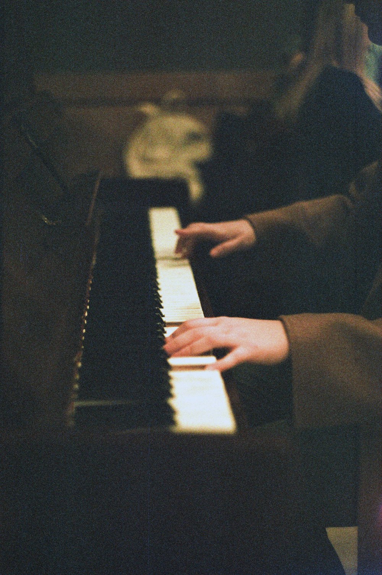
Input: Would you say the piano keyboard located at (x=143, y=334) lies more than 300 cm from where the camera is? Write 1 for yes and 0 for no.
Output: 0
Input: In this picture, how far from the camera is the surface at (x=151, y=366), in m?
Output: 1.206 m.
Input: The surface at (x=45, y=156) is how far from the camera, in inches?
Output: 63.6 in.
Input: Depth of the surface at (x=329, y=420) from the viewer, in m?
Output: 1.289 m.
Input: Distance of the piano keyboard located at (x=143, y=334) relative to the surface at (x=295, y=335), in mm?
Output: 247 mm.
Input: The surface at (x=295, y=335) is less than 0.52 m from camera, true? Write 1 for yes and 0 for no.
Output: 0
